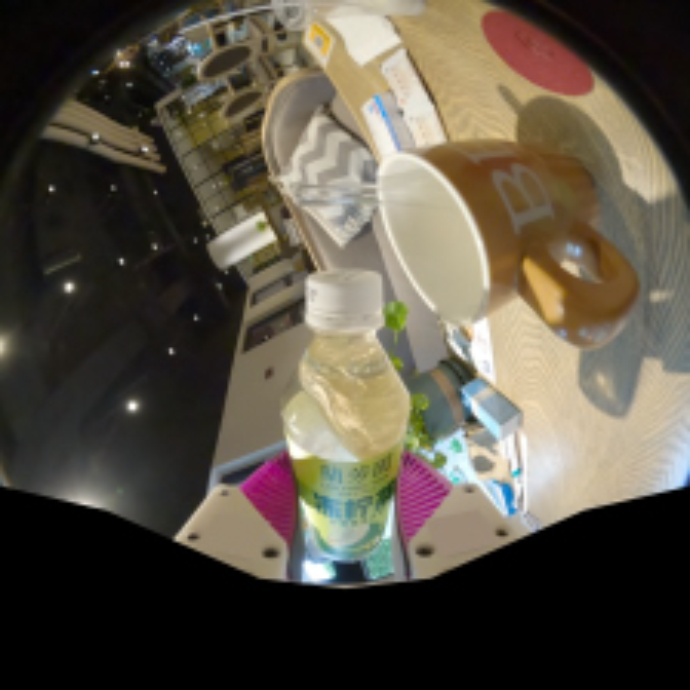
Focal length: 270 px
From this vantage point, how far off is the bottle at x=349, y=401?
A. 0.3 ft
B. 1.0 ft
C. 0.6 ft
D. 1.9 ft
Answer: A.
Give me the depth of point x=472, y=352.
A. 2.8 ft
B. 1.3 ft
Answer: B.
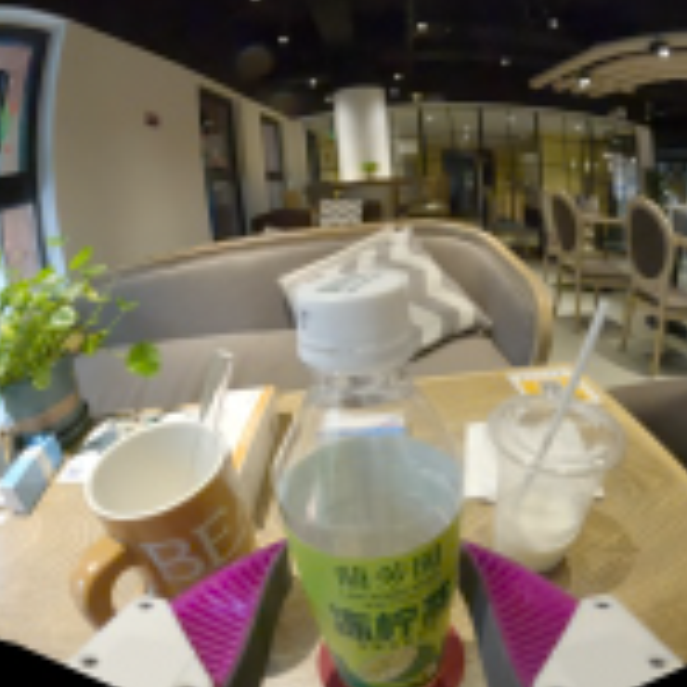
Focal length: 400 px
From this vantage point, how far off is the wooden coaster at x=447, y=680?
A. 0.9 ft
B. 0.5 ft
Answer: B.
Give me the depth of the round wooden table at x=647, y=526.
A. 0.2 ft
B. 1.6 ft
C. 0.8 ft
D. 0.4 ft
Answer: C.
